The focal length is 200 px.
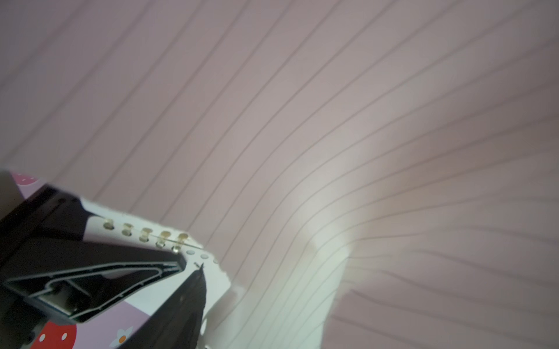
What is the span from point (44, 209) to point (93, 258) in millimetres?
39

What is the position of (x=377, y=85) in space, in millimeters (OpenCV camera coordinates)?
(25, -20, 49)

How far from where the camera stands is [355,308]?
0.282 ft

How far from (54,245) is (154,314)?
8.5 centimetres

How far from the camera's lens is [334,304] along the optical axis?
0.296 ft

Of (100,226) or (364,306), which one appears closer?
(364,306)

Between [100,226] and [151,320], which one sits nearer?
[151,320]

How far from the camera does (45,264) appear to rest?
0.331ft

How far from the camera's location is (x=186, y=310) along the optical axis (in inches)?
2.92

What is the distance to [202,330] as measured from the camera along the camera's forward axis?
0.458 feet

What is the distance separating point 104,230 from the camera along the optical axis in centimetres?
10.9

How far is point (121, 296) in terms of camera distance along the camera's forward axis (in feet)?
0.430

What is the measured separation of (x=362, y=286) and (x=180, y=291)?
0.073 meters

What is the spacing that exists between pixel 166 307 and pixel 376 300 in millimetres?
77

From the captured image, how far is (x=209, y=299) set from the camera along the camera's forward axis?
5.55 inches

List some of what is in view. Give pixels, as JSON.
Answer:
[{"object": "spiral rings", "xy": [145, 233]}]

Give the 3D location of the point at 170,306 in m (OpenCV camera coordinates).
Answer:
(-0.038, 0.046, 0.070)
